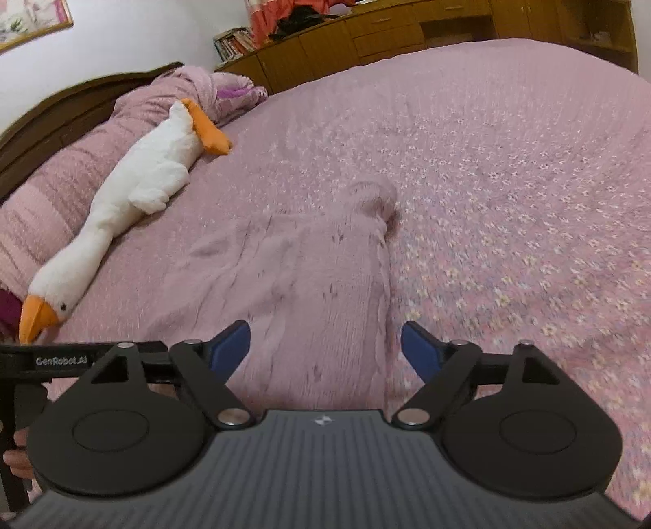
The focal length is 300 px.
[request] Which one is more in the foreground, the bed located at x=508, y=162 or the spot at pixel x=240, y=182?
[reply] The bed located at x=508, y=162, by the look of it.
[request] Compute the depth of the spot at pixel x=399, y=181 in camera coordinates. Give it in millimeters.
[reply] Roughly 380 millimeters from the viewpoint.
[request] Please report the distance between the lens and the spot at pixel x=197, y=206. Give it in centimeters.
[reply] It's about 60.4 centimeters away.
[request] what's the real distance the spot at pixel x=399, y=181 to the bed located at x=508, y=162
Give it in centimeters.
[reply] I'd say 15.0 centimeters.
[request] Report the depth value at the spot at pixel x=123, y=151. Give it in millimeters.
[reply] Estimated at 800 millimeters.
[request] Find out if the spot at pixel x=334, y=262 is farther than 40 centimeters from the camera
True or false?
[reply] false
